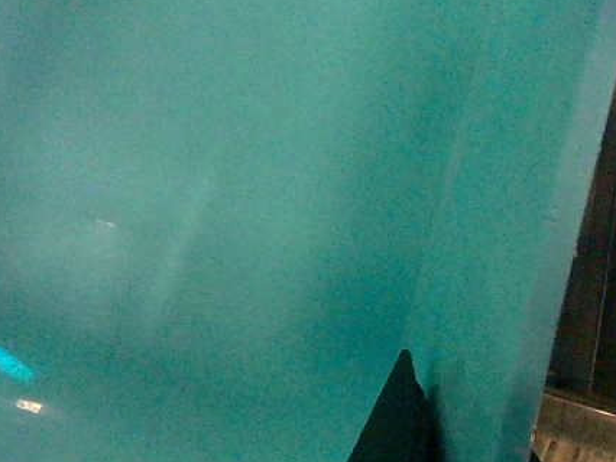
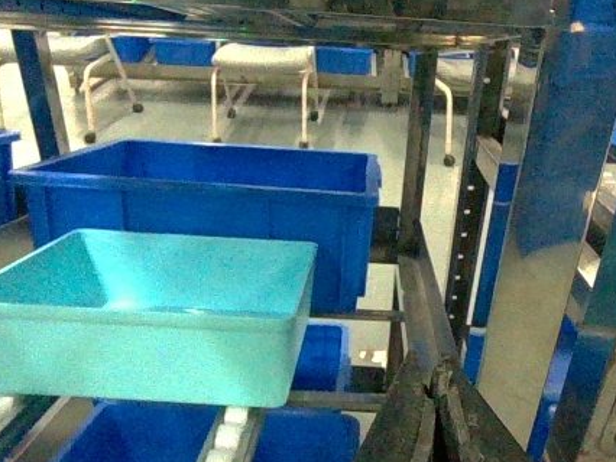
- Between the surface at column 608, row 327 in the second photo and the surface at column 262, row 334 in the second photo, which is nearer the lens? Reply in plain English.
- The surface at column 608, row 327 in the second photo, it seems.
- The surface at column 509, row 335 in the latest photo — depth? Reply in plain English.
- It's roughly 0.301 metres from the lens.
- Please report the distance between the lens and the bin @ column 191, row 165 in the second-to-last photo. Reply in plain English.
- Around 0.172 metres.
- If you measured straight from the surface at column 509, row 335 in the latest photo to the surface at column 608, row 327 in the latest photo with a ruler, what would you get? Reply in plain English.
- About 0.063 metres.
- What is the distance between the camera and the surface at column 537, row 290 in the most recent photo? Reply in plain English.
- Looks like 0.286 metres.
